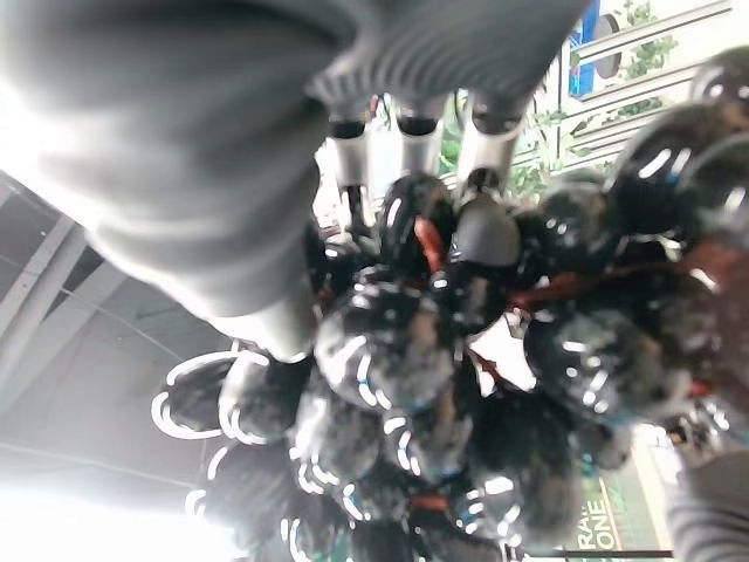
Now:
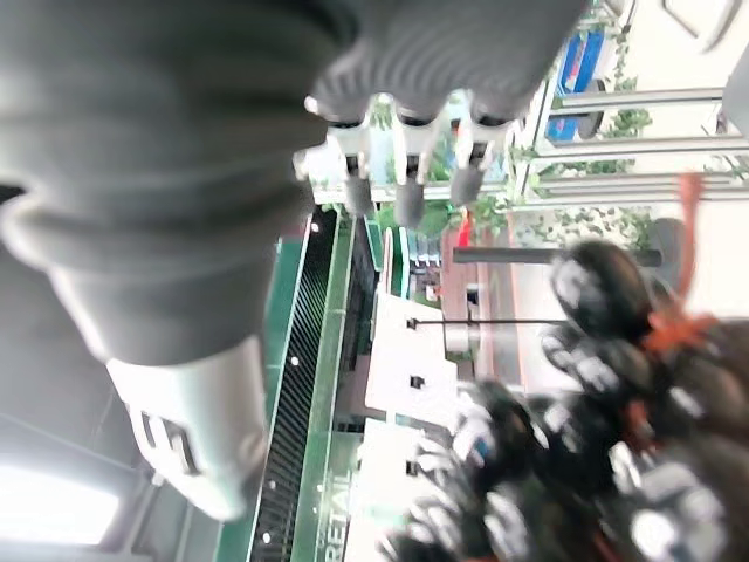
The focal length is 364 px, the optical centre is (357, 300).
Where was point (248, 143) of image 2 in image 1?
on the gripper
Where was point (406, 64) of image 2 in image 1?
on the gripper
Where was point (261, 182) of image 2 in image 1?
on the gripper
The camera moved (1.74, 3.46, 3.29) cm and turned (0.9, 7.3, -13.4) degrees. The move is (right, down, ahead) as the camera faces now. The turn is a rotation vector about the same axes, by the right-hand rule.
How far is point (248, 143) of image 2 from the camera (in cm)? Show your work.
Match in image 1: it moves with the camera, so can't triangulate
Estimated depth: about 5.2 cm
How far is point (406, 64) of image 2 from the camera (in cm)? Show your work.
Match in image 1: it moves with the camera, so can't triangulate
Estimated depth: about 6.5 cm
